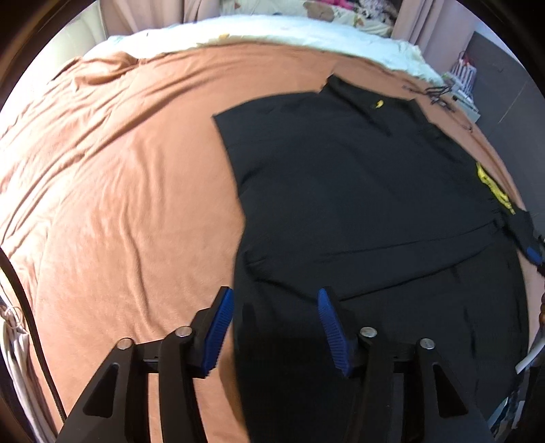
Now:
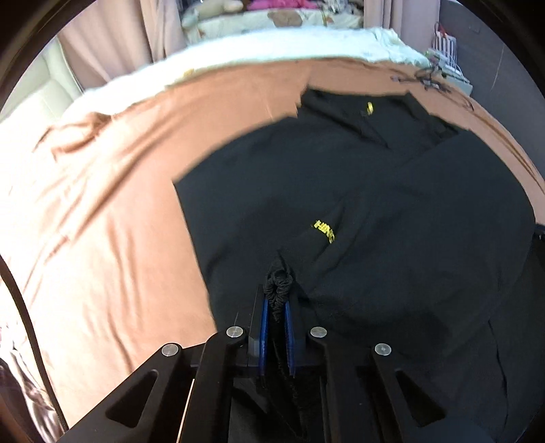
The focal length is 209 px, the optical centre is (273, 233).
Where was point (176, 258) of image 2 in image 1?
[208, 171]
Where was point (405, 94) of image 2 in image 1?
[411, 101]
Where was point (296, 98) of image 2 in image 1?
[320, 81]
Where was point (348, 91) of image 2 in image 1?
[364, 87]
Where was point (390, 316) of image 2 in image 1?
[382, 237]
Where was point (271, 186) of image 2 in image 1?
[298, 133]
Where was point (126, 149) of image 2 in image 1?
[157, 88]
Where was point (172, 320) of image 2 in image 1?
[197, 219]
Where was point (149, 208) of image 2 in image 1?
[182, 133]
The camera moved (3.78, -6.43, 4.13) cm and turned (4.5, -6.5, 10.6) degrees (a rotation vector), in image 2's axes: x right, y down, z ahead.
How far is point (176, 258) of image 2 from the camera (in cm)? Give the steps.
Match in image 1: (208, 171)
Lens distortion: too large to triangulate
Depth: about 19.0 cm
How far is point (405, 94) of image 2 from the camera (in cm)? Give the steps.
Match in image 1: (411, 101)
Lens distortion: too large to triangulate
Depth: about 26.1 cm
